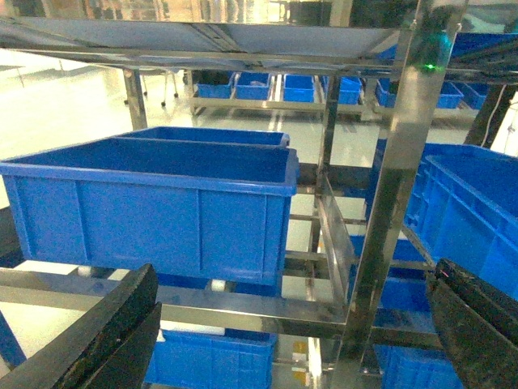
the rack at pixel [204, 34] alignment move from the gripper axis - left 0.080 meters; up 0.044 meters
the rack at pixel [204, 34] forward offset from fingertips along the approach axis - 0.365 meters
